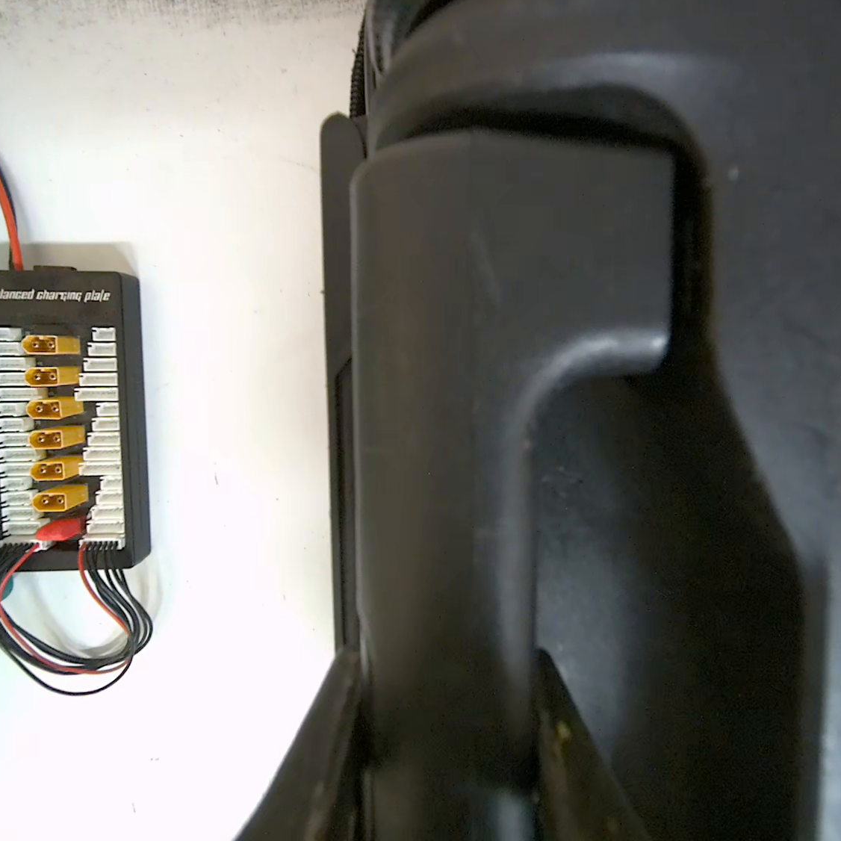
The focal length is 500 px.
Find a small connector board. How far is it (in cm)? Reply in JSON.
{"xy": [61, 353], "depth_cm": 24.3}
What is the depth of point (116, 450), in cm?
25.2
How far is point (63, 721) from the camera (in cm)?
27.0
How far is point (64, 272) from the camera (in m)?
0.239
